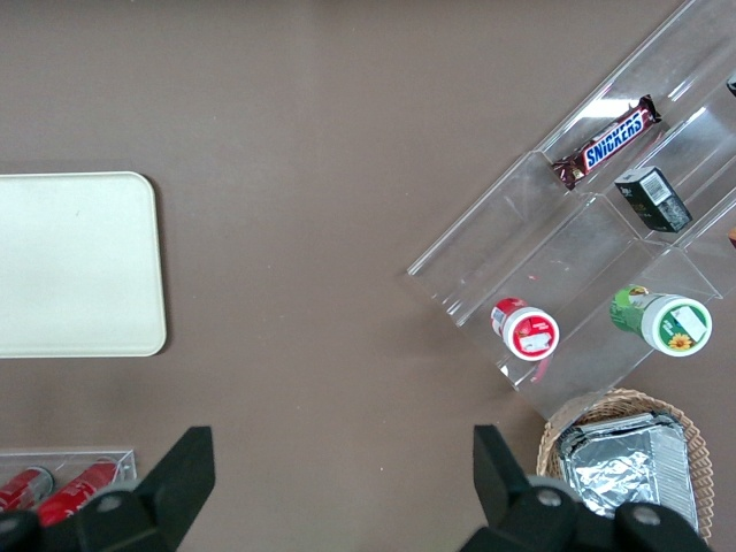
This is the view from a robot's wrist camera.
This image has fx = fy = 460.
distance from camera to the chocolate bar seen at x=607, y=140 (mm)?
518 millimetres
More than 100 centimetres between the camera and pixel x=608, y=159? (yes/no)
no
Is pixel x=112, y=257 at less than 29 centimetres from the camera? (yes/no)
no
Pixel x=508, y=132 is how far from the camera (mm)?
580 millimetres
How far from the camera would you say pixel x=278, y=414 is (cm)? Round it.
64 centimetres
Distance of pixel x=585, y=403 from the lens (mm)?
548 millimetres
